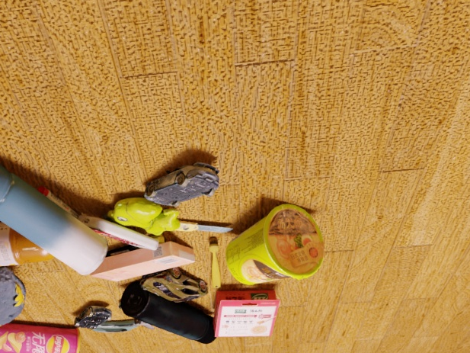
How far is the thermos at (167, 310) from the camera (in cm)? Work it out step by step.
Edge pixels: (121, 297), (215, 337)
True size across the line of sight ≈ 20.0 cm
Size in the image = √((215 - 121)² + (337 - 297)²) = 102 px
Focal length ≈ 700 px
Distance from the camera = focal length × true size / size in the image = 700 × 20.0 / 102 = 137.3 cm
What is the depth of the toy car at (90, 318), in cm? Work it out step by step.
Edge pixels: (75, 317), (110, 317)
True size across the line of sight ≈ 7.0 cm
Size in the image = 110 - 75 = 35 px
Distance from the camera = focal length × true size / size in the image = 700 × 7.0 / 35 = 140.0 cm
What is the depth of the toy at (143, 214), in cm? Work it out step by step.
Edge pixels: (114, 204), (179, 227)
True size across the line of sight ≈ 10.1 cm
Size in the image = √((179 - 114)² + (227 - 204)²) = 69 px
Distance from the camera = focal length × true size / size in the image = 700 × 10.1 / 69 = 102.5 cm
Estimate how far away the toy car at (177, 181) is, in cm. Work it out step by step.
Edge pixels: (144, 196), (218, 175)
True size across the line of sight ≈ 10.4 cm
Size in the image = √((218 - 144)² + (196 - 175)²) = 77 px
Distance from the camera = focal length × true size / size in the image = 700 × 10.4 / 77 = 94.5 cm
